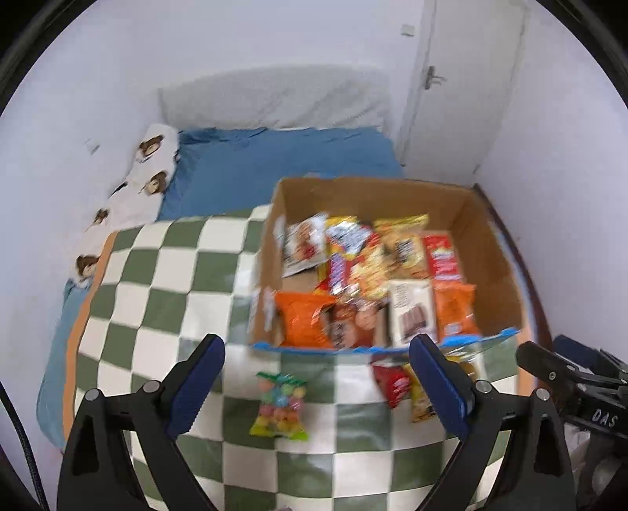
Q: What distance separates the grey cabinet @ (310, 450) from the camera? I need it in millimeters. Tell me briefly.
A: This image doesn't seem to have a grey cabinet in it.
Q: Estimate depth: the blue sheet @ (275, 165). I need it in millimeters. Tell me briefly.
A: 1104 mm or so.
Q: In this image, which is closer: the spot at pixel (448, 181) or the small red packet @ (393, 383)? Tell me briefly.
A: Going with the small red packet @ (393, 383).
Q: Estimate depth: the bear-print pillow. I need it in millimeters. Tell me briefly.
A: Maybe 967 mm.
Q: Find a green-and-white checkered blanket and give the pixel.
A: (165, 275)
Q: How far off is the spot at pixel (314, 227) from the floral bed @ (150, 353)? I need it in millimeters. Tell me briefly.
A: I can't spot any floral bed.
